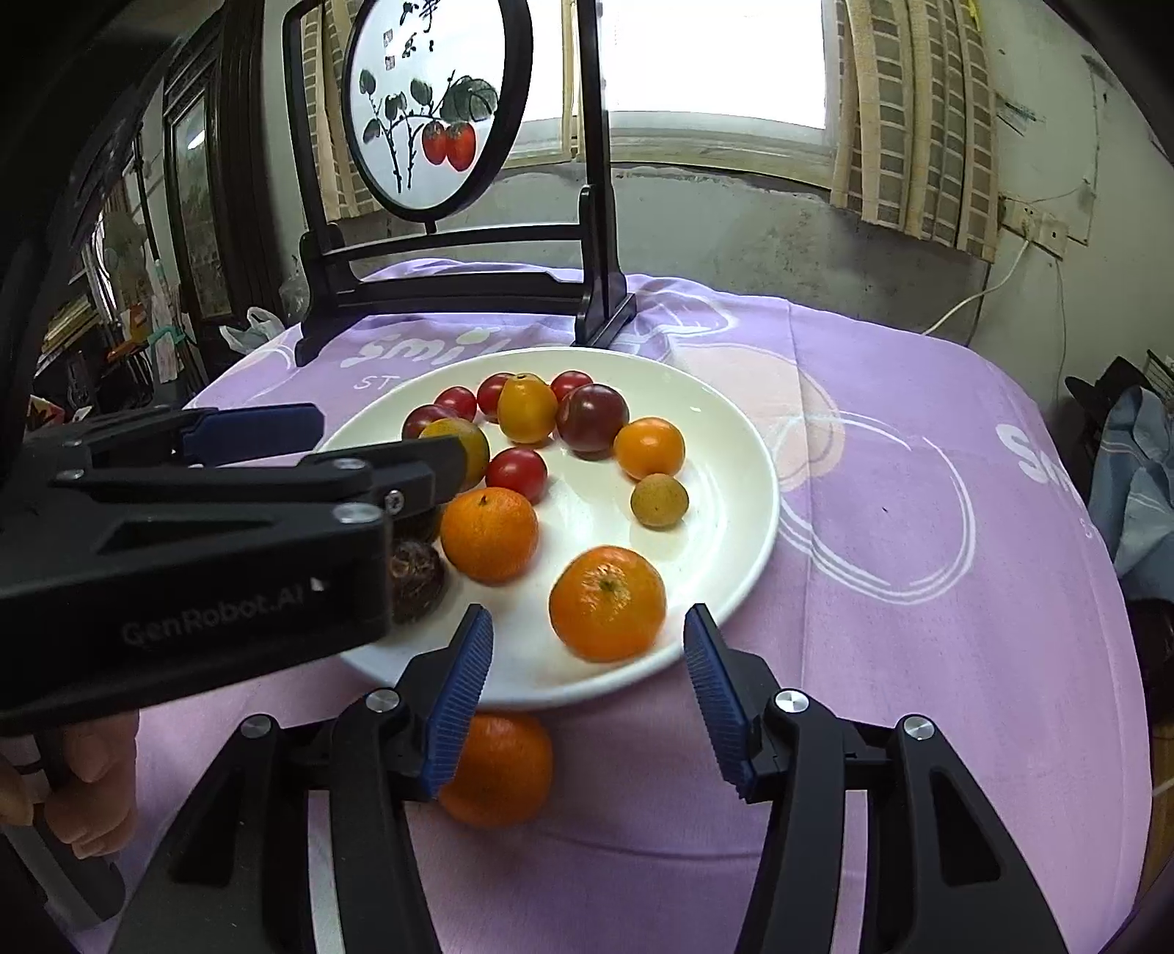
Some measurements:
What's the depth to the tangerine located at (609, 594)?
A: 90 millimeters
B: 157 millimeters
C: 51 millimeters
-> B
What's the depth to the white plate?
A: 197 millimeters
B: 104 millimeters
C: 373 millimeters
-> A
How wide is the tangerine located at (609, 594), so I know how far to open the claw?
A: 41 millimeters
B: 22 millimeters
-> A
